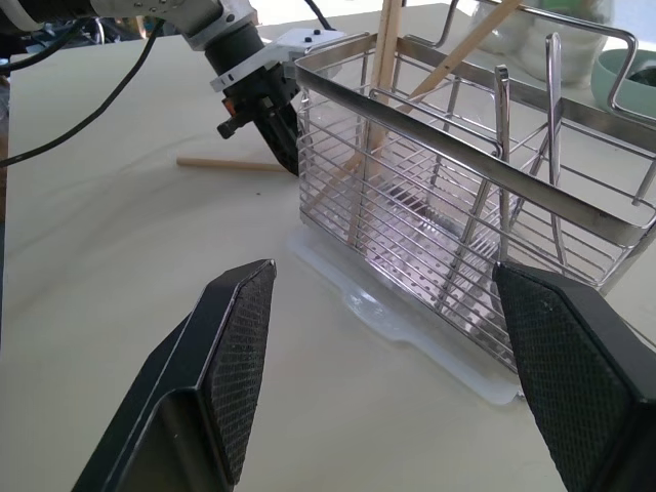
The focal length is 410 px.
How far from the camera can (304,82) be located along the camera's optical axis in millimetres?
241

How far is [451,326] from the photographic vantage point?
10.19 inches

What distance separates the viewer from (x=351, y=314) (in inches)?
10.83

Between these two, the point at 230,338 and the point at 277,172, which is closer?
the point at 230,338

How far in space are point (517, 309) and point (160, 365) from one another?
0.074 metres

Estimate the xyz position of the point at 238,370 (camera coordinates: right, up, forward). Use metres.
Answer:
(-0.015, -0.022, 0.071)

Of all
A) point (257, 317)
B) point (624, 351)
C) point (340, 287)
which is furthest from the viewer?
point (340, 287)

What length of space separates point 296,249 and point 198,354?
0.819ft

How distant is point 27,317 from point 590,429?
31.2cm

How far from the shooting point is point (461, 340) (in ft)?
0.845

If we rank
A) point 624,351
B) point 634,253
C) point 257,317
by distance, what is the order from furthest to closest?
point 634,253
point 257,317
point 624,351

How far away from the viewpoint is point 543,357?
0.252 ft

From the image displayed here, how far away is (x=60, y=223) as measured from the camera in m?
0.327

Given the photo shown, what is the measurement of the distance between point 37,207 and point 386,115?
31.0 centimetres

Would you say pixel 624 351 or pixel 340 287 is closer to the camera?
pixel 624 351

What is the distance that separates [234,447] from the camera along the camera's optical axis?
6.8 cm

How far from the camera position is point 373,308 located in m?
0.275

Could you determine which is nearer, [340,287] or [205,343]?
[205,343]

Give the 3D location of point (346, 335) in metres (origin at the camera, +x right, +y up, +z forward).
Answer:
(0.016, -0.059, 0.264)

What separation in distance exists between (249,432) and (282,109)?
0.317 meters

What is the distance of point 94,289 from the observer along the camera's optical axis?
11.08 inches

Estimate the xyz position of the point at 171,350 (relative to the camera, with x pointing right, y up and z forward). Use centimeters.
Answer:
(-2.4, -1.7, 6.4)

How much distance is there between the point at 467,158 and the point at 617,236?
64 millimetres
